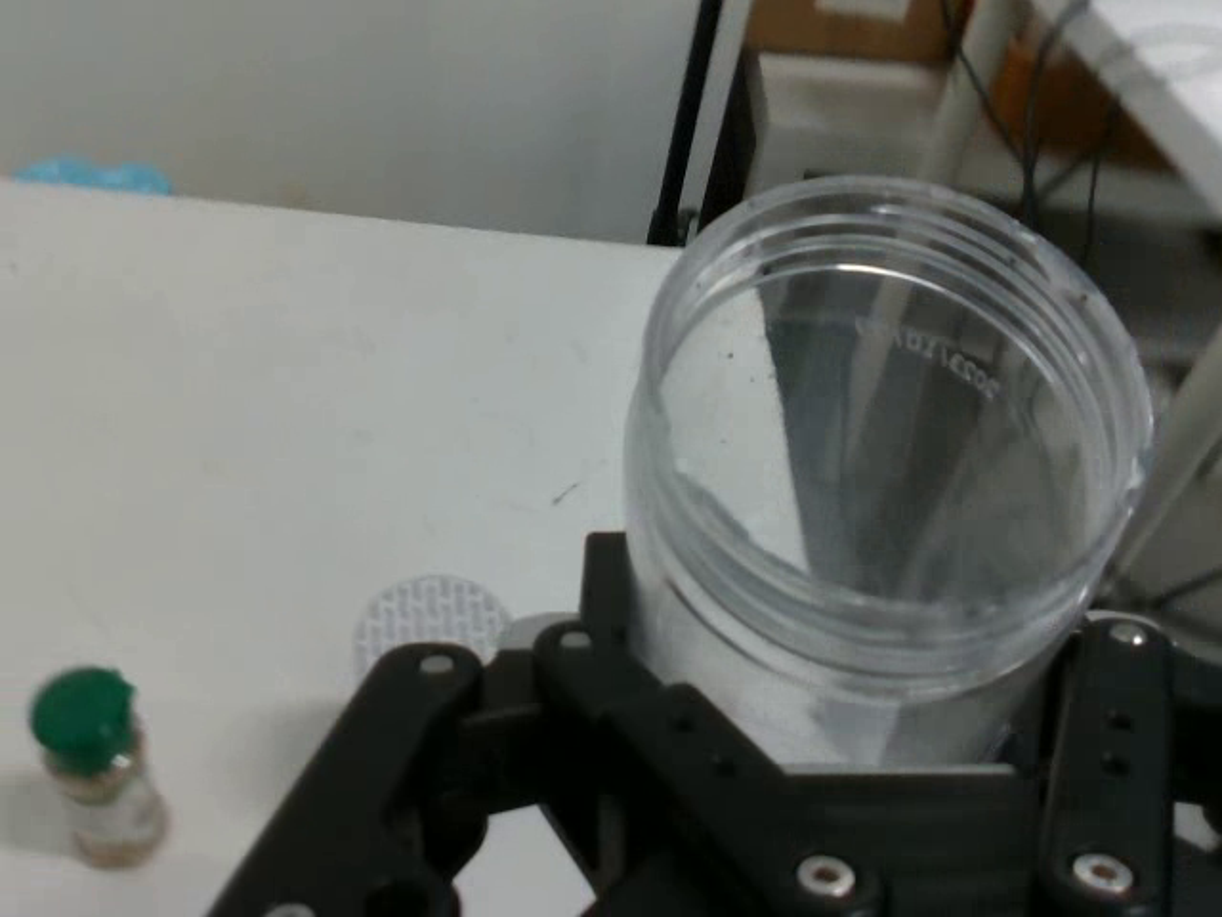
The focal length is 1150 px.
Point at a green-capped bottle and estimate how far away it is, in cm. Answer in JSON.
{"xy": [98, 761], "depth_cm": 44.3}
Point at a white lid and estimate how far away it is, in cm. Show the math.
Location: (434, 625)
Opposite edges: (356, 632), (505, 608)
Size in pixels = √((505 - 356)² + (632 - 608)²) = 151 px
Physical size ≈ 5.9 cm
Distance = focal length × physical size / size in pixels = 1150 × 5.9 / 151 = 44.9 cm
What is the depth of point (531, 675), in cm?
14.6
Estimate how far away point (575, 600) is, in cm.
62.8
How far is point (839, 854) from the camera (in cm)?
9.6
